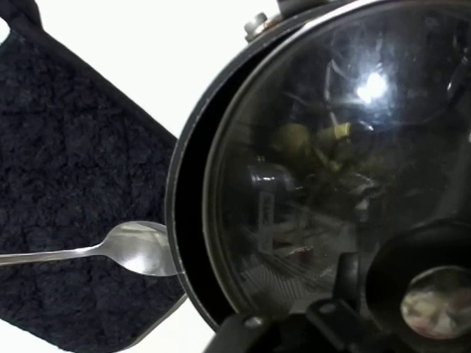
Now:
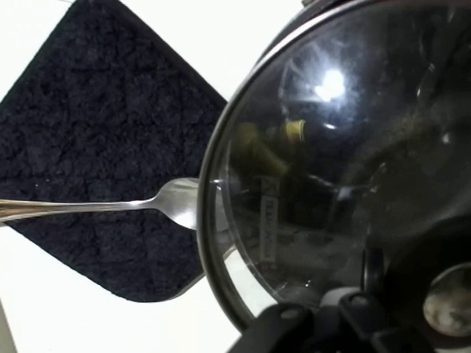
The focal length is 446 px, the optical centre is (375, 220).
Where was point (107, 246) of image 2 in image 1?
[51, 298]
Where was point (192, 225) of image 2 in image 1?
[145, 269]
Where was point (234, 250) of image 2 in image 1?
[181, 304]
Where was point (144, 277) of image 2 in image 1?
[94, 329]
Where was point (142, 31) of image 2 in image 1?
[80, 69]
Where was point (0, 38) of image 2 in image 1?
out of view
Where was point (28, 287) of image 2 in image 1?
out of view
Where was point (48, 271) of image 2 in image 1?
out of view
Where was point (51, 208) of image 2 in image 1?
out of view
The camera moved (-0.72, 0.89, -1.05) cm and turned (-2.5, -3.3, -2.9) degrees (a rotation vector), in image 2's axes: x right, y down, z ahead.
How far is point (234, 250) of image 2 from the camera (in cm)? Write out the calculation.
Match in image 1: (181, 304)
Lens distortion: small
With the camera's turn undone = (181, 304) rotated by (2.5, 3.3, 2.9) degrees = (209, 273)
Parallax in x = 209 − 234 = -25 px
Pixels from centre = 209 − 375 = -166 px
Depth = (focal length × move right − pixels from centre × move ahead) ÷ parallax = (446 × (-0.72) − (-166) × (-1.05)) ÷ (-25) = (-321.12 − 174.3) ÷ (-25) = -495.42 ÷ (-25) = 19.8 cm
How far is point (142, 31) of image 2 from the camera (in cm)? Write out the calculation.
Match in image 1: (80, 69)
Lens distortion: small
With the camera's turn undone = (80, 69) rotated by (2.5, 3.3, 2.9) degrees = (119, 39)
Parallax in x = 119 − 142 = -23 px
Pixels from centre = 119 − 375 = -256 px
Depth = (focal length × move right − pixels from centre × move ahead) ÷ parallax = (446 × (-0.72) − (-256) × (-1.05)) ÷ (-23) = (-321.12 − 268.8) ÷ (-23) = -589.92 ÷ (-23) = 25.6 cm
